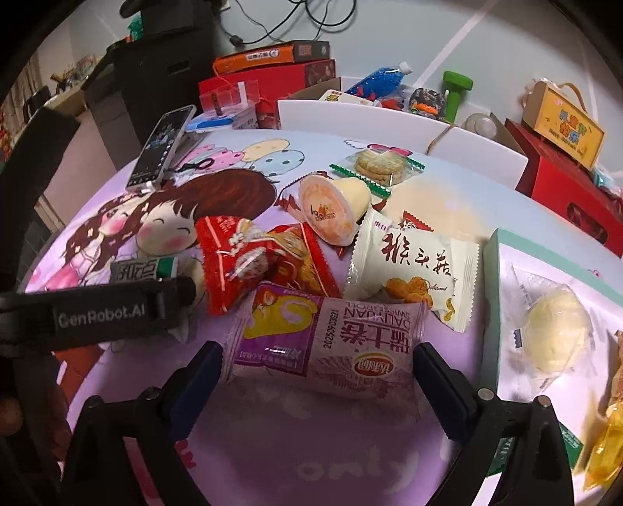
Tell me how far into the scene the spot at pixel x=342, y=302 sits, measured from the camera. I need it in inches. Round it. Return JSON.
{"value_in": 5}
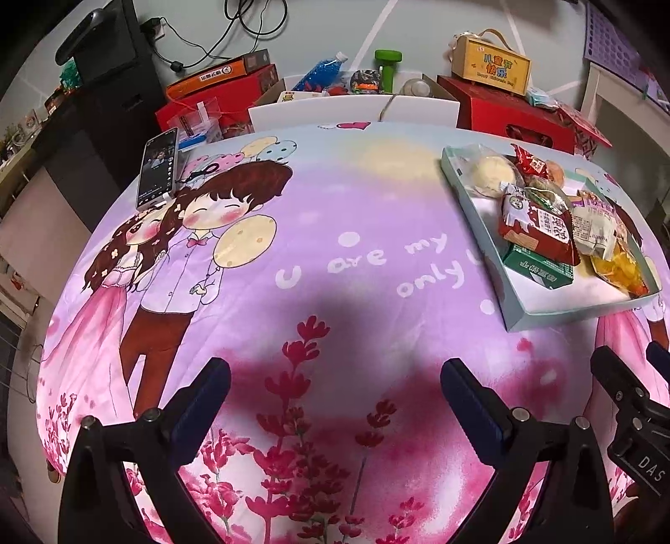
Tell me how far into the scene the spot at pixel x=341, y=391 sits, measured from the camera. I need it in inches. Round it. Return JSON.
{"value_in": 6}
